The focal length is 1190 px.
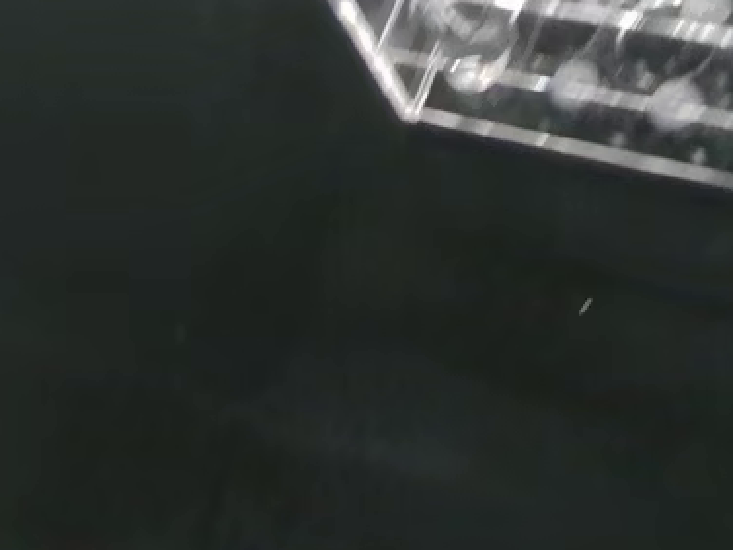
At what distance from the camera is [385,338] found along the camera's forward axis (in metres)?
0.284

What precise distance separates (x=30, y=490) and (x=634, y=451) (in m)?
0.146

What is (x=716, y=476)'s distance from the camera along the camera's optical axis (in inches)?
10.01

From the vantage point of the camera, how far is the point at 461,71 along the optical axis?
0.287 m

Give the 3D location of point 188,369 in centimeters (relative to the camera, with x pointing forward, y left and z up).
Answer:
(29.6, 4.4, -2.4)

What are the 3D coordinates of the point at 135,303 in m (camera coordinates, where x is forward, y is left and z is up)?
(0.306, 0.060, -0.007)

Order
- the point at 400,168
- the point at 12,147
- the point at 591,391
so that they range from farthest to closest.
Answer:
the point at 12,147, the point at 400,168, the point at 591,391

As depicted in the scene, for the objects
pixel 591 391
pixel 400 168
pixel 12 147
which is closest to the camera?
pixel 591 391

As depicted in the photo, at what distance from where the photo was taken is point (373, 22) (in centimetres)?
26.2

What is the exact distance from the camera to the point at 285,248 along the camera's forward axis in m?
0.299

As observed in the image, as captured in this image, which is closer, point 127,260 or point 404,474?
point 404,474

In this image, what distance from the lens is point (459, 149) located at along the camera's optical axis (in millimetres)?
295

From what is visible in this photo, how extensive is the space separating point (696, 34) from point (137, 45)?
0.151 m

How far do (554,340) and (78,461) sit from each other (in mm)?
120

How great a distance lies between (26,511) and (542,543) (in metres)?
0.126

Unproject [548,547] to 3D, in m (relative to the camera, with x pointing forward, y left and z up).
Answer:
(0.259, -0.039, -0.058)

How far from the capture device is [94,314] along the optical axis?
1.011ft

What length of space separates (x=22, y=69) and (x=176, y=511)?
0.141 meters

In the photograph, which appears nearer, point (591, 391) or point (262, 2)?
point (591, 391)

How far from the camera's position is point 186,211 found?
0.311 m

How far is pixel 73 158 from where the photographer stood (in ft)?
1.070

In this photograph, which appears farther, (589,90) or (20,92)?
(20,92)
